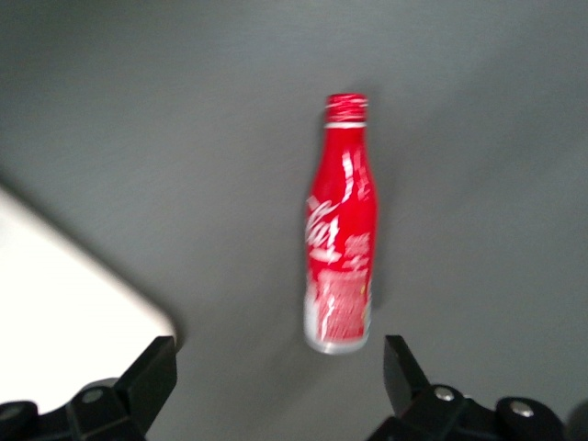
how long is the whole bottle
No need to be exact. Answer: Estimated 18 centimetres.
Judging by the image, how wide do you think the whole bottle is? No need to be exact. Answer: Around 5 centimetres, I'd say.
